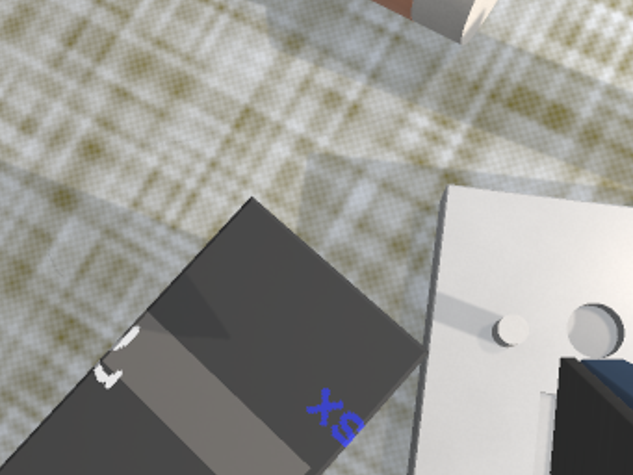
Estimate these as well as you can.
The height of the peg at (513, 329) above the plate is 0.9 cm.
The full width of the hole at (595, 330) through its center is 1.4 cm.
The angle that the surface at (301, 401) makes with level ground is 0°.
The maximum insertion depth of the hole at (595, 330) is 0.5 cm.
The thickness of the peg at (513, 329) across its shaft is 0.7 cm.
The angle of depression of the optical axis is 78°.
